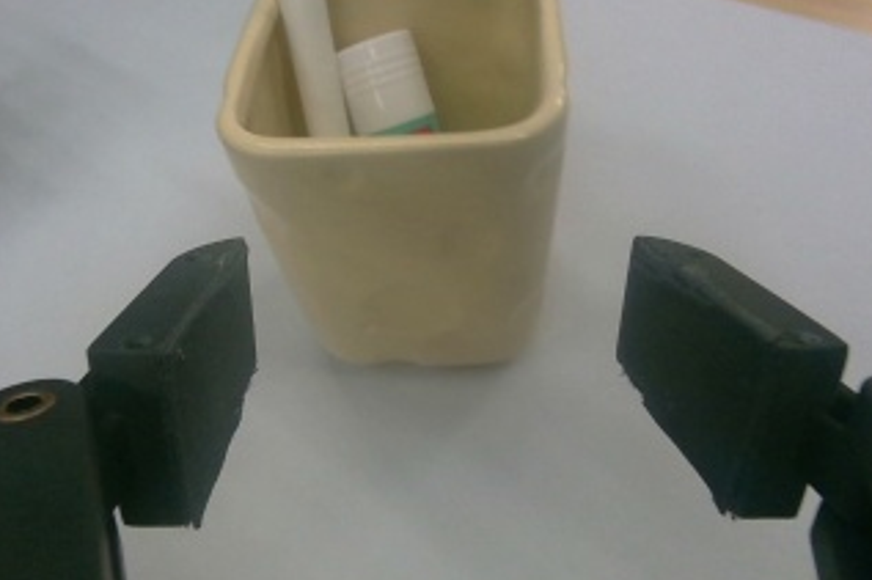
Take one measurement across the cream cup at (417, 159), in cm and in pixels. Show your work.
Physical size ≈ 7.7 cm
Edges: (229, 159), (562, 159)
Apparent size = 562 - 229 = 333 px
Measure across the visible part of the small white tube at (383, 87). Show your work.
Physical size ≈ 2.5 cm
Edges: (347, 97), (425, 77)
Apparent size = √((425 - 347)² + (97 - 77)²) = 81 px
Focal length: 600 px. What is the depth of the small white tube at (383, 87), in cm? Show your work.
Depth = focal length · physical size / apparent size = 600 · 2.5 / 81 = 18.5 cm
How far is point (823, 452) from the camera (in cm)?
7.1
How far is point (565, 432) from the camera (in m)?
0.200
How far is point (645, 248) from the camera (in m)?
0.097
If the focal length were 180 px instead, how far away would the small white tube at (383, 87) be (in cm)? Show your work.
Depth = focal length · physical size / apparent size = 180 · 2.5 / 81 = 5.6 cm
